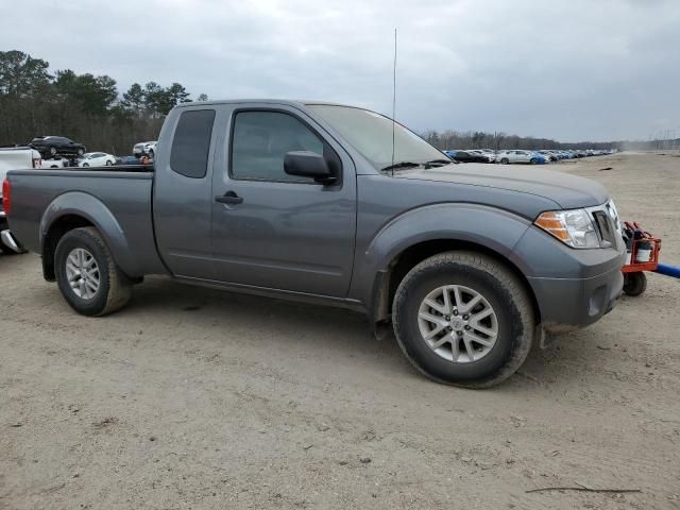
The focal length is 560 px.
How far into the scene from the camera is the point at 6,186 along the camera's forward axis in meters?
5.59

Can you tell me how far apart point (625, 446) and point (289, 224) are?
245cm

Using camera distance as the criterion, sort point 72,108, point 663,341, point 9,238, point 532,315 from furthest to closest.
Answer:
point 72,108
point 9,238
point 663,341
point 532,315

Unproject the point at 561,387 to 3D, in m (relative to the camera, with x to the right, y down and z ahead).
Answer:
(1.42, 0.85, 3.57)

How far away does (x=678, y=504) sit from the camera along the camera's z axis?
2.41 m

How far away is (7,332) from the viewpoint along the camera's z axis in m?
4.77

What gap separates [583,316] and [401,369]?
128cm

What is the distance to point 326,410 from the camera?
3303 millimetres

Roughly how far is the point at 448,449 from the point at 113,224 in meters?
3.43

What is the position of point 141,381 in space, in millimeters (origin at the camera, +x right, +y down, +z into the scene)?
(-1320, 846, 3709)

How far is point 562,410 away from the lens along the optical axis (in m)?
3.26

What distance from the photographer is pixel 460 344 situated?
11.6 ft

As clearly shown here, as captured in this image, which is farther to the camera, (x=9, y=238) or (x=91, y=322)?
(x=9, y=238)

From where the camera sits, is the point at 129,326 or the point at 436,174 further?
the point at 129,326

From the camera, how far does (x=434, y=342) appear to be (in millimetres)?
3572

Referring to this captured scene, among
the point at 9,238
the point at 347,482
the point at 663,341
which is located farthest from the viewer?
the point at 9,238

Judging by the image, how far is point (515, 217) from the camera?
3303 millimetres

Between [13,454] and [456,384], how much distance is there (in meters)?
2.52

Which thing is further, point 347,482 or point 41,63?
point 41,63

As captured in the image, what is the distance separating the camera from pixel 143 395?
3.50 metres

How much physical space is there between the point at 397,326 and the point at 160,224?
2.17m

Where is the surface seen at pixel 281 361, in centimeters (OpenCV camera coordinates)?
(-43, 78, 404)

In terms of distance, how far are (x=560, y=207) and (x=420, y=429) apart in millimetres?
1513
